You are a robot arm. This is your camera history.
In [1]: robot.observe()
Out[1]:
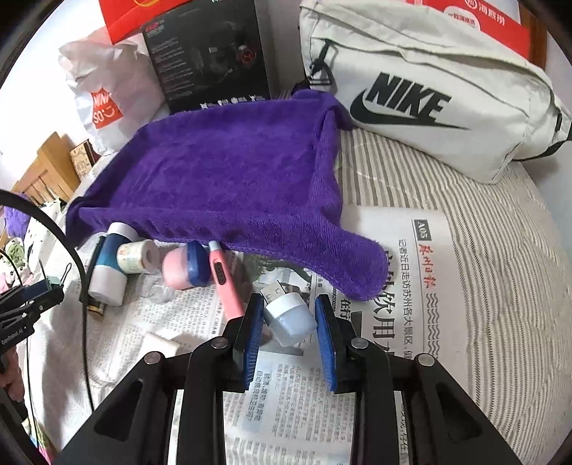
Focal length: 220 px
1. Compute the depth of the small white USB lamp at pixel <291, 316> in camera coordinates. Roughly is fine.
Close to 0.10 m.
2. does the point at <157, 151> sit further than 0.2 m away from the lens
yes
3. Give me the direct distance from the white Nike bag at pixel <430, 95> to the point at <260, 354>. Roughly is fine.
I'd say 0.28 m.
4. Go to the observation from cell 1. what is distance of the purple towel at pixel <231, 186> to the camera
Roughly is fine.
Estimated at 0.22 m.
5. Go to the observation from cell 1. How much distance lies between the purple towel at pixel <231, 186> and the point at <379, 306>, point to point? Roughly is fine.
It comes to 0.18 m.
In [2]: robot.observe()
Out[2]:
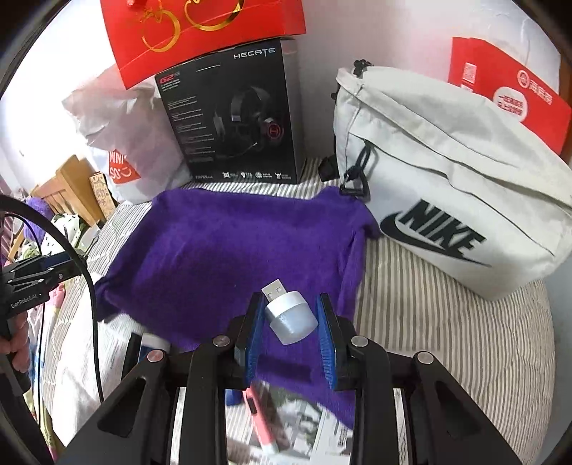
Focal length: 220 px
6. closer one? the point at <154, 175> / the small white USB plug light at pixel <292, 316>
The small white USB plug light at pixel <292, 316> is in front.
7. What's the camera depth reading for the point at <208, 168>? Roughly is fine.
0.37 m from the camera.
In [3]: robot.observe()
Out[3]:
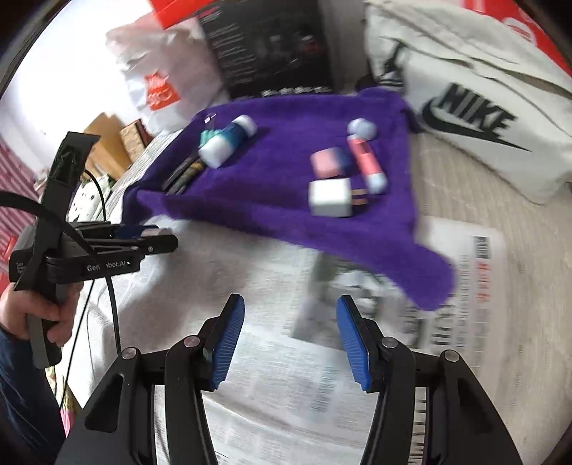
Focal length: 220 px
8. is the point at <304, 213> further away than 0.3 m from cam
no
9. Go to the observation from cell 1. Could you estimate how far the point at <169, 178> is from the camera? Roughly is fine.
I'd say 0.25 m.
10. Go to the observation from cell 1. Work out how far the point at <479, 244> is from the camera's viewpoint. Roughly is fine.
Somewhere near 0.15 m.
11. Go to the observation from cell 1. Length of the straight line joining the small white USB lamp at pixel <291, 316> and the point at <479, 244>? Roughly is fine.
0.19 m
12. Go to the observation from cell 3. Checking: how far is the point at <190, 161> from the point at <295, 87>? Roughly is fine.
About 0.22 m.
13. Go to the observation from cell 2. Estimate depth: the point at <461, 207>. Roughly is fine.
The depth is 0.16 m.
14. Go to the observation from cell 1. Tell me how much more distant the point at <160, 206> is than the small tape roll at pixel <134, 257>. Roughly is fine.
Approximately 0.06 m.
